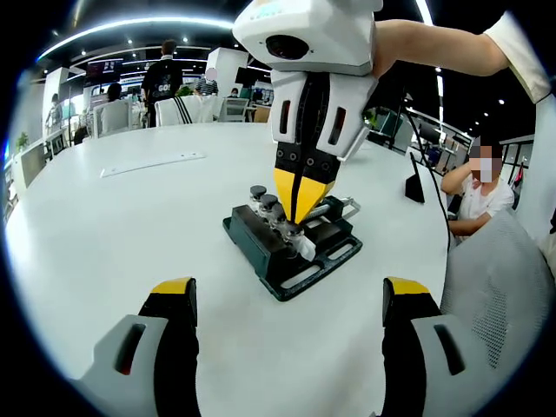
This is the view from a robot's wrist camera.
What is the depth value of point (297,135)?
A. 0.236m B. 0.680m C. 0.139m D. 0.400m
C. 0.139m

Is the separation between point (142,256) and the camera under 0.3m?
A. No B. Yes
B. Yes

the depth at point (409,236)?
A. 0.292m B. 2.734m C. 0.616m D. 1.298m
A. 0.292m

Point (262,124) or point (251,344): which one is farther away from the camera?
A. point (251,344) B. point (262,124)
B. point (262,124)

